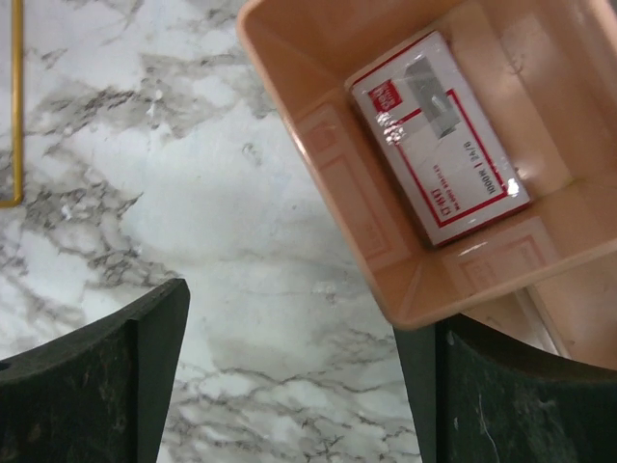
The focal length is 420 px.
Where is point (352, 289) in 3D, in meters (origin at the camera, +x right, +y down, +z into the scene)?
(0.020, 0.027, 0.192)

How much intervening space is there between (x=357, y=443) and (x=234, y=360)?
7.4cm

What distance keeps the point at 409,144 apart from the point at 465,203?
0.029m

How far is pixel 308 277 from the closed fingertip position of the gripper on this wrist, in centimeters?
4.9

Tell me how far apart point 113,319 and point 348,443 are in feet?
0.481

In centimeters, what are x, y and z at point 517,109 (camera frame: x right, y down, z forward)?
(7.6, -4.4, 15.2)

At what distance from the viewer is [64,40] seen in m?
0.226

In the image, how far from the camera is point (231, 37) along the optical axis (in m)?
0.192

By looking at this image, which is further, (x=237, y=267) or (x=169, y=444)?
(x=169, y=444)

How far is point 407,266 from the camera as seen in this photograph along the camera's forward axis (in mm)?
129

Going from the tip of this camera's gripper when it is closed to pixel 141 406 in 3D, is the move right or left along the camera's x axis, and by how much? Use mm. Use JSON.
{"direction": "left", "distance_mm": 36}

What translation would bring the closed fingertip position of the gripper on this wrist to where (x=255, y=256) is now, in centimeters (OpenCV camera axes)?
(-1.9, -0.8, 5.7)

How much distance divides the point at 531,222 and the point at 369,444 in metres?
0.136

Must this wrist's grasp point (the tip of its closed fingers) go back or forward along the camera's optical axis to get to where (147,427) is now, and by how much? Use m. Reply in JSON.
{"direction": "back", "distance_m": 0.039}

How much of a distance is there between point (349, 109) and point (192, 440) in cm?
20.4

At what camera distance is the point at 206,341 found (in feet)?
0.738

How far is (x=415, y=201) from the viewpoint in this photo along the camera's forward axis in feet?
0.511

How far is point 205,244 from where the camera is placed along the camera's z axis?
21.5cm

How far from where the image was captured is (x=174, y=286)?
0.134m

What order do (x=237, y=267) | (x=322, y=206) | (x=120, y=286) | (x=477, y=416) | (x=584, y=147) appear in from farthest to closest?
(x=120, y=286)
(x=237, y=267)
(x=322, y=206)
(x=584, y=147)
(x=477, y=416)

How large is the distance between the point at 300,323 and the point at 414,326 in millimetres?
113

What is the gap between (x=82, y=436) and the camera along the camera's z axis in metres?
0.078

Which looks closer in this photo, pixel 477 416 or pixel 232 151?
pixel 477 416

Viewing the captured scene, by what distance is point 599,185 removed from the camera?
123mm

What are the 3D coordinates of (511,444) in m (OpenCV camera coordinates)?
(0.031, 0.033, 0.064)

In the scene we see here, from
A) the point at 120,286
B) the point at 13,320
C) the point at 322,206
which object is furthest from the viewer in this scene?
the point at 13,320
